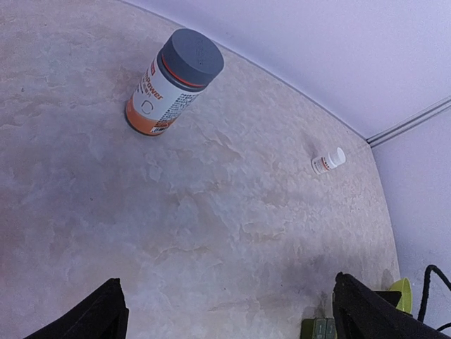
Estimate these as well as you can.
Q1. Move the end effector until it points at the round grey cap — how far in each direction, sideways and vertical? (in millimeters) Number only. Use signs: + is right and up.
A1. (-26, +85)

Q2. Please estimate the fingertips' distance from the small white bottle. (in millimeters) Number only.
A2. 379

Q3. Tool tip moves 200 mm along its heading. Still short of the round grey cap afterwards?
A3. No.

